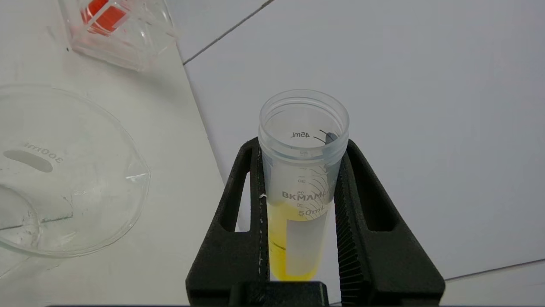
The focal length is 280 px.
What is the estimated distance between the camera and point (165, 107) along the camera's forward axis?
1.190 ft

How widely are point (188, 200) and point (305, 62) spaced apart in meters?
0.23

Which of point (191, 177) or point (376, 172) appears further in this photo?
point (191, 177)

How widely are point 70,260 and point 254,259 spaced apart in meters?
0.19

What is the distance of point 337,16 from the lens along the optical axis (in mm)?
346

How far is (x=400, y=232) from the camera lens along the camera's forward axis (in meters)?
0.08

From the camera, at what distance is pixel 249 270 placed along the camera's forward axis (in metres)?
0.07

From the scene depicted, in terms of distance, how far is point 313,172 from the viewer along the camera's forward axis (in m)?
0.10

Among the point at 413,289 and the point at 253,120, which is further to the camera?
the point at 253,120

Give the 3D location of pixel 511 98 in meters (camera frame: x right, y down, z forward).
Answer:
(0.236, -0.054, 0.274)

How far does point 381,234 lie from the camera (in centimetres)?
8.0

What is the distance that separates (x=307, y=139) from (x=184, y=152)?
26.3 centimetres

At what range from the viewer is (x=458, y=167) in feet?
0.96

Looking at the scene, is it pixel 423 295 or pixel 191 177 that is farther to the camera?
pixel 191 177

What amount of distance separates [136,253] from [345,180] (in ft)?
0.71

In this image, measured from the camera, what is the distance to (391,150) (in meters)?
0.32

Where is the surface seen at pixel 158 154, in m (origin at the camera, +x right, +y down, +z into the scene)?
(-0.128, 0.001, 0.317)

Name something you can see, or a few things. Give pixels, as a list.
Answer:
- fragile glass beaker [61,171]
